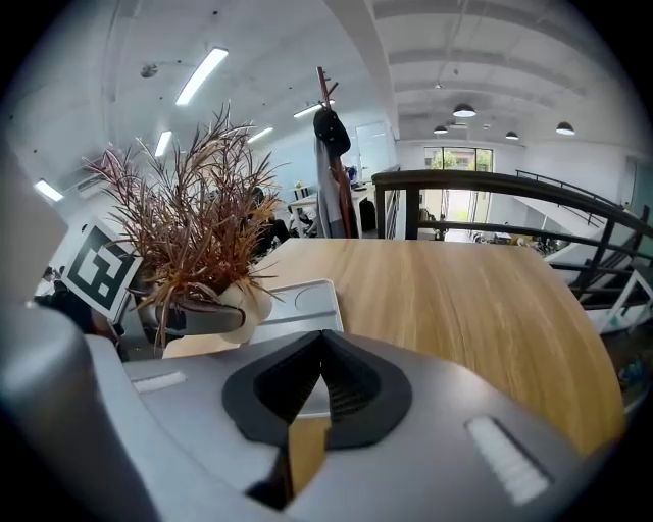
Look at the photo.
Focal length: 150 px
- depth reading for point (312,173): 477 centimetres
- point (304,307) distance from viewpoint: 37 centimetres
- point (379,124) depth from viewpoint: 356 centimetres
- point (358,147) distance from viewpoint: 405 centimetres
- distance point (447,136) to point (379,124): 276 centimetres
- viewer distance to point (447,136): 375 centimetres
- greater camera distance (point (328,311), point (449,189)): point (449,189)
